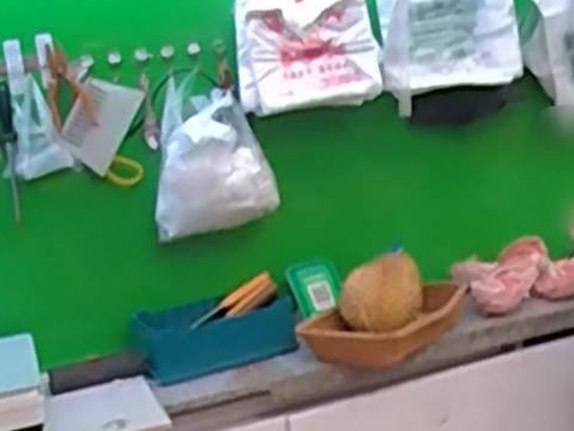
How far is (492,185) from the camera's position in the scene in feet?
5.867

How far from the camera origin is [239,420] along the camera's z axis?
5.238 ft

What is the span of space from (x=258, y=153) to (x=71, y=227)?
0.315 metres

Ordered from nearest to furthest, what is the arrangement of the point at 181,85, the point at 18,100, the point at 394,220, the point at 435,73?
the point at 18,100
the point at 181,85
the point at 435,73
the point at 394,220

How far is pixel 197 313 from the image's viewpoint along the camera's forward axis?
5.356 ft

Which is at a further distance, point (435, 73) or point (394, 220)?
point (394, 220)

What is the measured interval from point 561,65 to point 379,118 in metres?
0.357

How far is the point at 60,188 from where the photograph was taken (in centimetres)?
144.9

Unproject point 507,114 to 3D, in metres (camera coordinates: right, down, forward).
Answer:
(0.398, -0.183, 1.686)

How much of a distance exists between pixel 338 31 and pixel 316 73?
0.254 feet

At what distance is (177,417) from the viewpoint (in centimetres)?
154.9

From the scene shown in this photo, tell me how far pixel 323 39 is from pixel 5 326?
2.315 feet

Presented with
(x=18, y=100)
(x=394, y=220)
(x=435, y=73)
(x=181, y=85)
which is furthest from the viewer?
(x=394, y=220)

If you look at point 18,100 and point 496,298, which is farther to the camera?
point 496,298

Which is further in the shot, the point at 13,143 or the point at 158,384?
the point at 158,384

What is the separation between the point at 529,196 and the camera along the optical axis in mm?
1799

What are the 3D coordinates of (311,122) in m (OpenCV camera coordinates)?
(0.042, -0.156, 1.587)

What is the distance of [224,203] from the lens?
5.074ft

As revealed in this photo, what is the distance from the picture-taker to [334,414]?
5.398 ft

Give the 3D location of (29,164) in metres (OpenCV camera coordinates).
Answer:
(-0.370, -0.074, 1.383)

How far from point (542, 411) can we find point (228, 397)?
58.7 centimetres

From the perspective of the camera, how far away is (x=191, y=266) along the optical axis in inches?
66.40

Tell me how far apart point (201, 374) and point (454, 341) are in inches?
17.39
